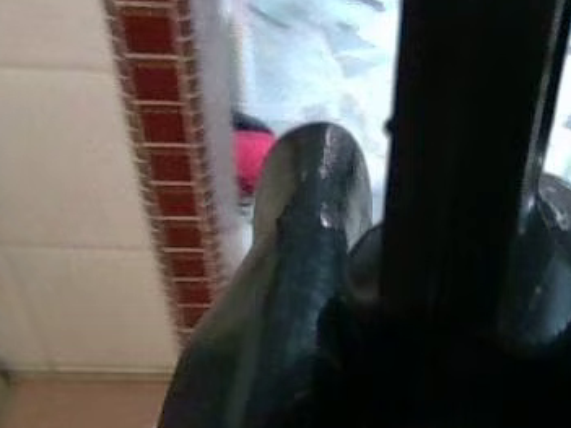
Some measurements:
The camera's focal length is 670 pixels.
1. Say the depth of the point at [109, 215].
29.0 inches
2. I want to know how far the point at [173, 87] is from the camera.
23.5 inches
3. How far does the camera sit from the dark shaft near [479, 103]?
2.2 inches
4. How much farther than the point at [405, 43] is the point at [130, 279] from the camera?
29.5 inches
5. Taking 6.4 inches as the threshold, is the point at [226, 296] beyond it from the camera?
no
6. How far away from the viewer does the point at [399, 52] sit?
2.4 inches
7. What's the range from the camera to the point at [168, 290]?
31.9 inches
